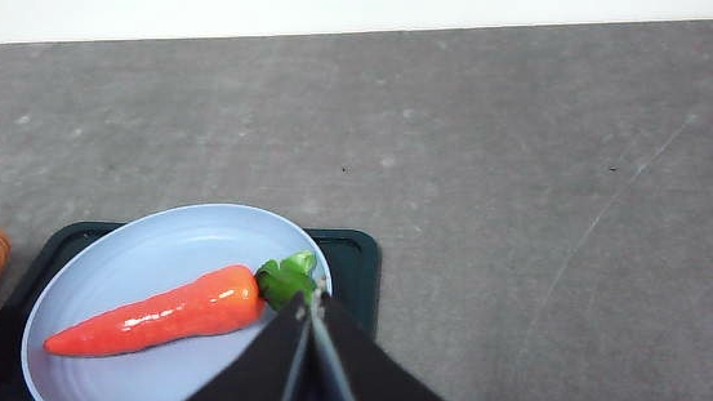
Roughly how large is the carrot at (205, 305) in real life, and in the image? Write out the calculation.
Actual size ≈ 16.3 cm
Endpoints: (62, 354), (309, 271)
Size in pixels = √((309 − 62)² + (354 − 271)²) = 261 px
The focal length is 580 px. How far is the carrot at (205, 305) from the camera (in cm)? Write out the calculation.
Depth = focal length × actual size / size in pixels = 580 × 16.3 / 261 = 36.2 cm
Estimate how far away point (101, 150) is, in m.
0.588
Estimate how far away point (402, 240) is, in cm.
45.0
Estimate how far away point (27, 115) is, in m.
0.657
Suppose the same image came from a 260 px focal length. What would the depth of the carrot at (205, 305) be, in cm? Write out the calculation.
Depth = focal length × actual size / size in pixels = 260 × 16.3 / 261 = 16.2 cm
